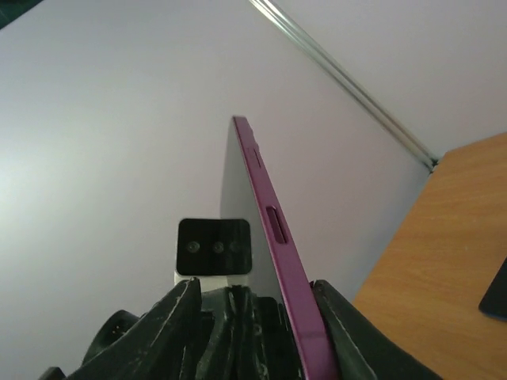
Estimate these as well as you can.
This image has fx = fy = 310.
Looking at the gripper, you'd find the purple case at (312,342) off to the right in this shot.
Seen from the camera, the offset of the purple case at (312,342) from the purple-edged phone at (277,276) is 0.6 cm to the right, 0.9 cm down and 1.5 cm back.
